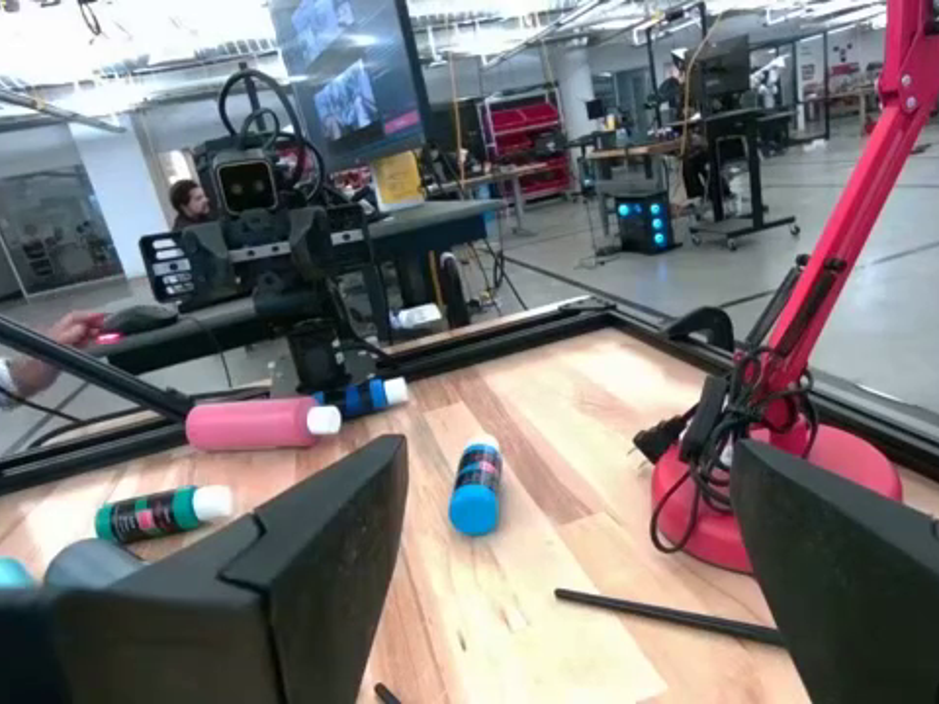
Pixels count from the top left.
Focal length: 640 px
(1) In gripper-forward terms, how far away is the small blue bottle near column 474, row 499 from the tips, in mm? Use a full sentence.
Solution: Ignoring sideways offset, the small blue bottle near column 474, row 499 is ahead of the fingertips along the gripper's pointing direction by 272mm.
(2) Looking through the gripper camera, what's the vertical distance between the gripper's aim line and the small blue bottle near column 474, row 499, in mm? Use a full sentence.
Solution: Viewed through the wrist-mounted camera, the small blue bottle near column 474, row 499 is displaced vertically from the gripper's boresight by 186mm down.
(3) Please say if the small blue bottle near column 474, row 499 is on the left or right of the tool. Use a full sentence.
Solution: The side of the gripper that the small blue bottle near column 474, row 499 is on is the left.
